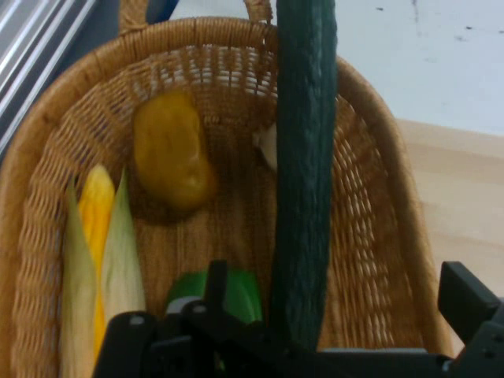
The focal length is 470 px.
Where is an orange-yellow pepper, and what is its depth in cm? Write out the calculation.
Pixel: (170, 153)
Endpoints: (154, 98), (188, 210)
Apparent span = sqrt((188 - 154)^2 + (210 - 98)^2) = 117 px
Real span: about 8.4 cm
Depth = focal length * real span / apparent span = 470 * 8.4 / 117 = 33.7 cm
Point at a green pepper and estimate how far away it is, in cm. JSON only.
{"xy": [236, 292], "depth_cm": 31.9}
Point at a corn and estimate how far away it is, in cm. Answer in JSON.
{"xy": [98, 260], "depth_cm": 31.6}
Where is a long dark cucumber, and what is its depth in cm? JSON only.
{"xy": [305, 157], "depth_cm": 29.1}
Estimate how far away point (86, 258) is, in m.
0.309
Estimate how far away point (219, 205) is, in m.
0.366
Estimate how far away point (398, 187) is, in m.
0.309
